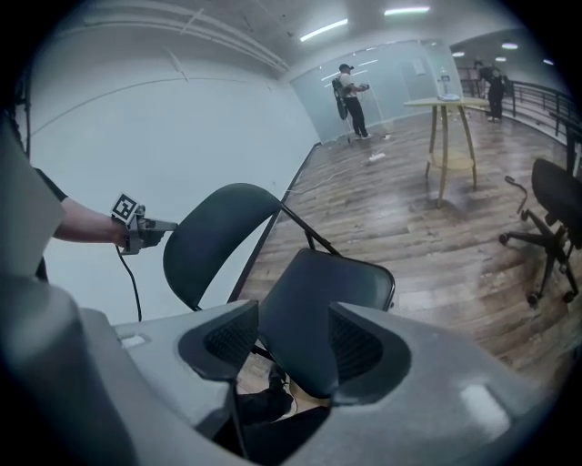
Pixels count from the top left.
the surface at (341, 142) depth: 312.9 cm
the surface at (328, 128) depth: 368.7 cm
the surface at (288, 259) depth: 115.1 cm
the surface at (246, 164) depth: 149.6 cm
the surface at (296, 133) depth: 297.0 cm
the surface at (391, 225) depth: 85.0 cm
